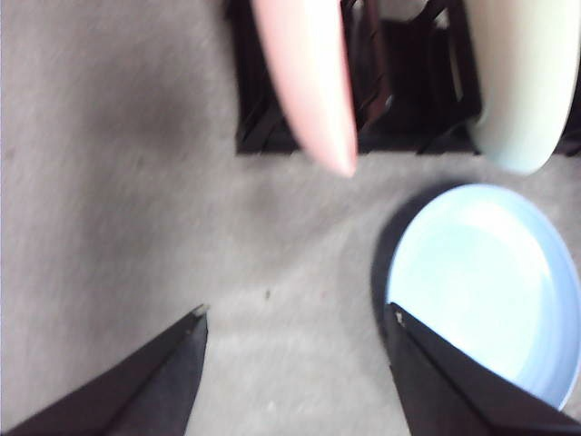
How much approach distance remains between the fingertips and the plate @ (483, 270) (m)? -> About 0.217 m.
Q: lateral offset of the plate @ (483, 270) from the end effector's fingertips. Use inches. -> Just about 6.3 in to the right.
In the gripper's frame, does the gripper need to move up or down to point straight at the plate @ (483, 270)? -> Go down.
